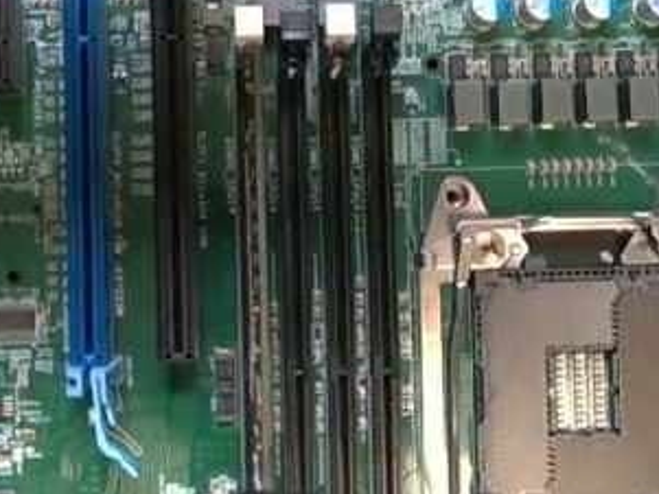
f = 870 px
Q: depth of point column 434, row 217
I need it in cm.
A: 21.3 cm
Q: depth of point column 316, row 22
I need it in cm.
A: 20.9 cm
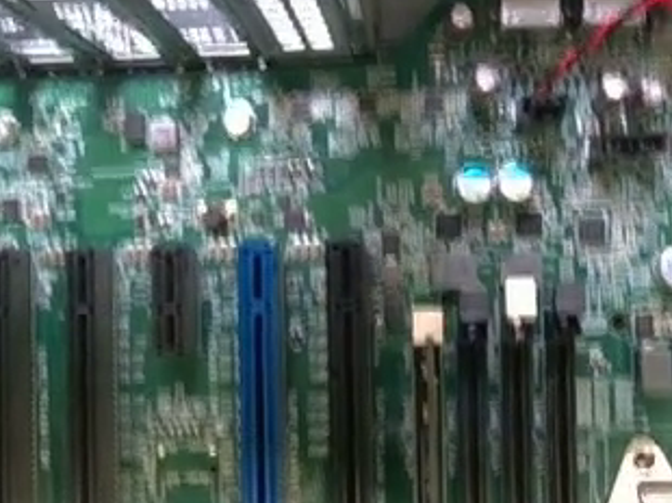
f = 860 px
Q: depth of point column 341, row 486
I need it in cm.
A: 19.7 cm
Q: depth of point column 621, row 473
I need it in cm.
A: 19.7 cm
